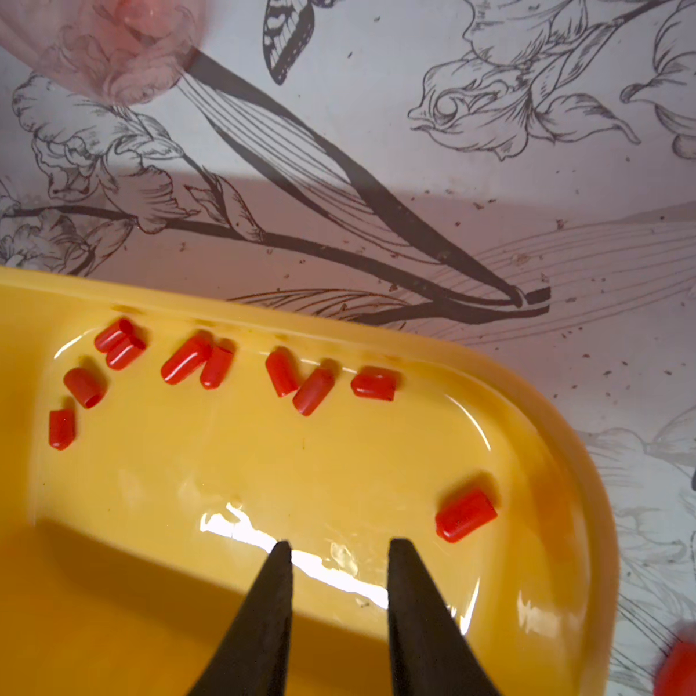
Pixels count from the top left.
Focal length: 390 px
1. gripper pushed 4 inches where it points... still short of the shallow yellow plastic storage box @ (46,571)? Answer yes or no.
no
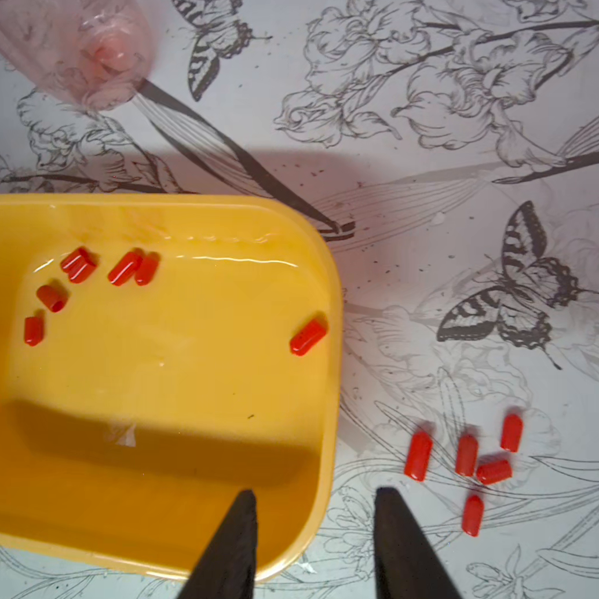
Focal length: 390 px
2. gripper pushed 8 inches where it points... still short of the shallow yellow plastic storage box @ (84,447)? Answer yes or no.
no
